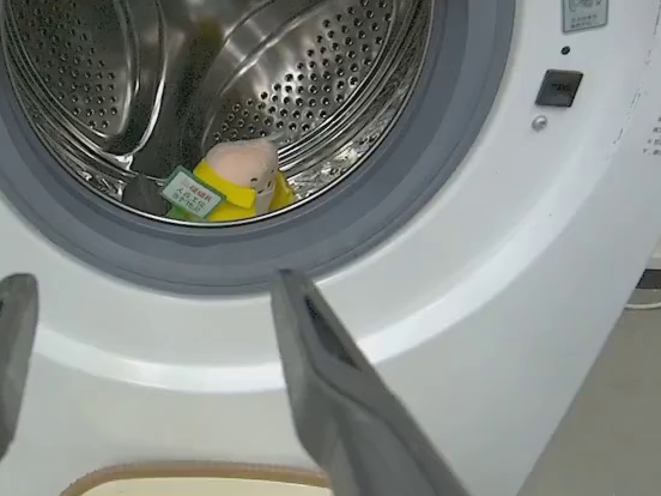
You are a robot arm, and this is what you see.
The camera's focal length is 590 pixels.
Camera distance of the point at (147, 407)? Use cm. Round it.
45 cm.
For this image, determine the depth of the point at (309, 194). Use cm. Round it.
49 cm.
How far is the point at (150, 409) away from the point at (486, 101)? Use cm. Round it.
33 cm.
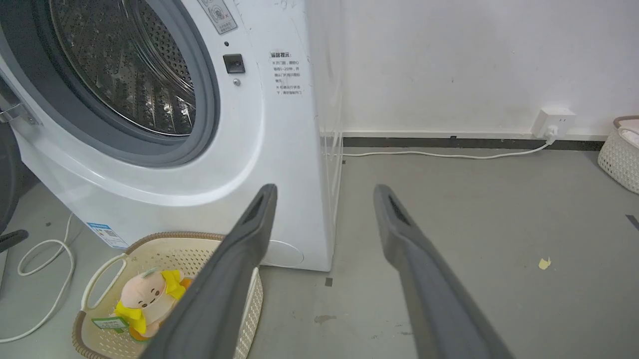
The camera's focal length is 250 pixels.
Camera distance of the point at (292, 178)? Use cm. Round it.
37 cm.
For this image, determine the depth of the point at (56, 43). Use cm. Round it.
38 cm.
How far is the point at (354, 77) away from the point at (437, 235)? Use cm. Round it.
53 cm.
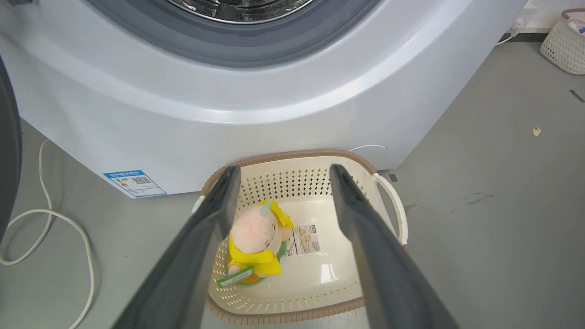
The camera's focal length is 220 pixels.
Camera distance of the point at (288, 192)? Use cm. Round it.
48 cm.
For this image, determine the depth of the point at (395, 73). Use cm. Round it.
28 cm.
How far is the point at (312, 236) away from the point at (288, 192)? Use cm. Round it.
10 cm.
